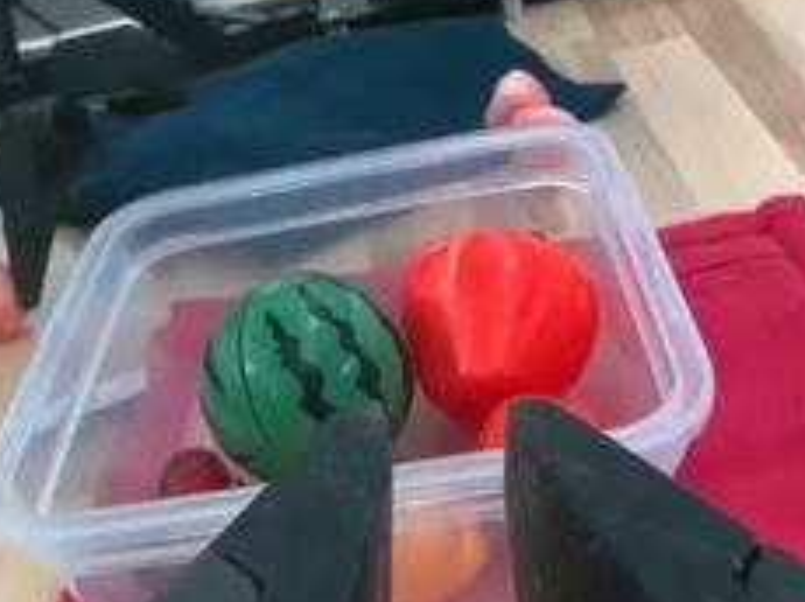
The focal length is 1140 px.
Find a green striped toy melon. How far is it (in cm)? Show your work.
Position in the image: (309, 348)
Opposite edges: (200, 405), (398, 335)
Size in the image = √((398 − 200)² + (405 − 335)²) = 210 px
Actual size ≈ 5.9 cm
Depth = focal length × actual size ÷ size in the image = 1140 × 5.9 ÷ 210 = 32.0 cm
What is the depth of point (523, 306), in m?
0.323
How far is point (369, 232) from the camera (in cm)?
38.0
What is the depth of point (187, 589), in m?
0.069
